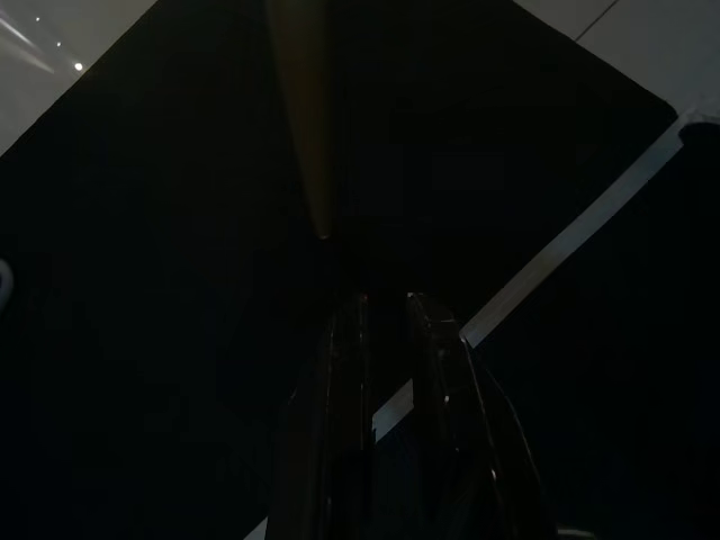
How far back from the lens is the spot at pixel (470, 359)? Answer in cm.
7.8 centimeters
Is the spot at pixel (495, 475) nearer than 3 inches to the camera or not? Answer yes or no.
Yes
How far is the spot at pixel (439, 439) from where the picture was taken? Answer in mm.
69 millimeters
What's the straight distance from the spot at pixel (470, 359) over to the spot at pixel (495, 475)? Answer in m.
0.022 meters
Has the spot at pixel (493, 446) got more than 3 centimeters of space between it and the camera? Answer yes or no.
Yes
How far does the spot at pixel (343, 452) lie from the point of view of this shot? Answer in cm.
6.3 centimeters
